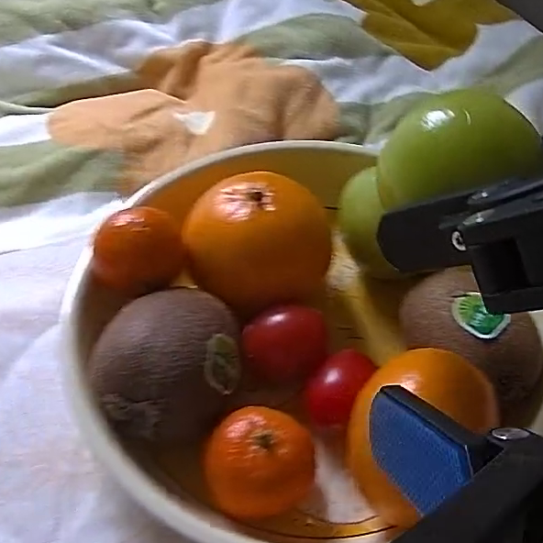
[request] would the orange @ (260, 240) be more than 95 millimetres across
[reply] no
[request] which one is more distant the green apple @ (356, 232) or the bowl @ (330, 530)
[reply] the green apple
